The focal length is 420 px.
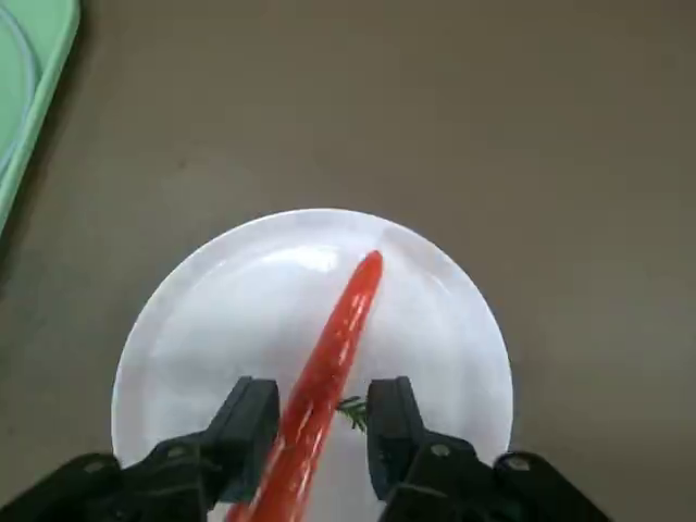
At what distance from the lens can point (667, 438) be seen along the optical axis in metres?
0.235

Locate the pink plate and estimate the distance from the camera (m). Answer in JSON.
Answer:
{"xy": [219, 315], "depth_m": 0.201}

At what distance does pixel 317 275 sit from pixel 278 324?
3.0 centimetres

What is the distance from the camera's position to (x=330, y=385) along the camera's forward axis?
0.195 metres

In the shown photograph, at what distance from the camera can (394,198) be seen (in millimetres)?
225

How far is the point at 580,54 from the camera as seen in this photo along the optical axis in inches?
9.73

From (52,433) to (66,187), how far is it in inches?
4.63

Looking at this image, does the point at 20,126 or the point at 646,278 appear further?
the point at 646,278

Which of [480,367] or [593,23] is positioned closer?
[480,367]

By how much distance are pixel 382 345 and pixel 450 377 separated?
0.039 meters

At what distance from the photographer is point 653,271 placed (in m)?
0.242

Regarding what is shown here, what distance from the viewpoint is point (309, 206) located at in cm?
21.9

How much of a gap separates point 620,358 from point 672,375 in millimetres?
34

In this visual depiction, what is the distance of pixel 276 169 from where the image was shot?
21.9 cm

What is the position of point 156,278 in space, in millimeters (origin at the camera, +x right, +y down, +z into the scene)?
(-96, 7, 207)

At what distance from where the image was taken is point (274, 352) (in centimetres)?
20.5

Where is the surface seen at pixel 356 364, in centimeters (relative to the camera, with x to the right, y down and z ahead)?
(0.2, 5.0, 21.0)

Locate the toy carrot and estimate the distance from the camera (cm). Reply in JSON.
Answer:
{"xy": [327, 360], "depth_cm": 19.8}
